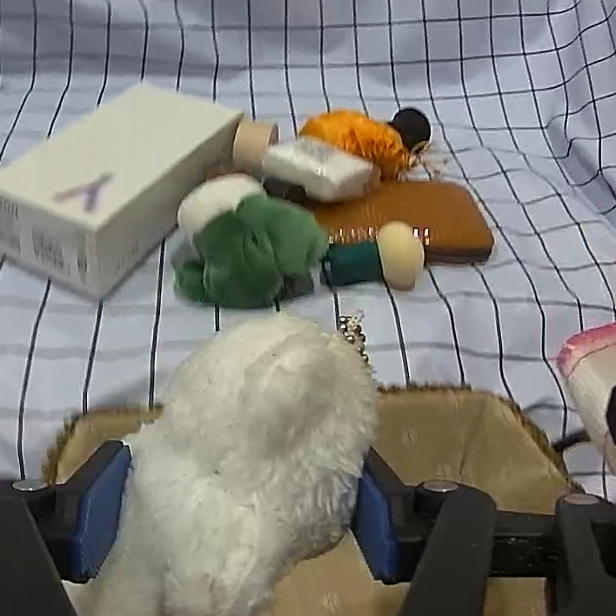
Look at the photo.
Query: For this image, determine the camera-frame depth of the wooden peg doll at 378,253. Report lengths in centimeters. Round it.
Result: Approximately 39 centimeters.
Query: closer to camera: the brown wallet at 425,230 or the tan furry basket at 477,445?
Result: Going with the tan furry basket.
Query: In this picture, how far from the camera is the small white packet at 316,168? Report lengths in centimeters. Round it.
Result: 41 centimeters from the camera.
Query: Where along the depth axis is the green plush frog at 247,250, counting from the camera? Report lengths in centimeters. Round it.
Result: About 36 centimeters.
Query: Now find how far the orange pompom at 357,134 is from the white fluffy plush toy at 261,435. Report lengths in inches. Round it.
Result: Roughly 14 inches.
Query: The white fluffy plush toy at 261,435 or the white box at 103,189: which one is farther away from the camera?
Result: I'd go with the white box.
